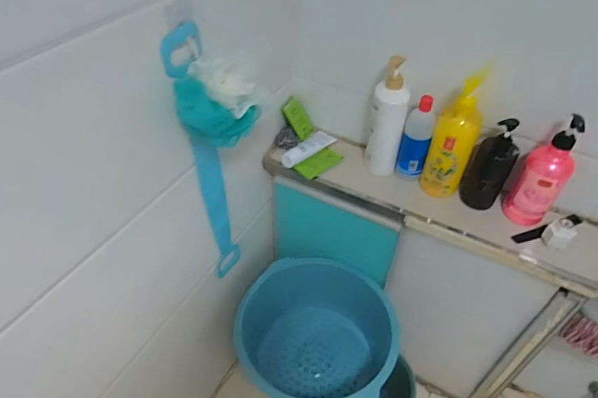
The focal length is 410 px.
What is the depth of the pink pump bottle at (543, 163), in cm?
77.1
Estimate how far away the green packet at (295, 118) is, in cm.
103.5
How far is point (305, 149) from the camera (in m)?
0.996
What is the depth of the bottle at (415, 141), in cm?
88.2
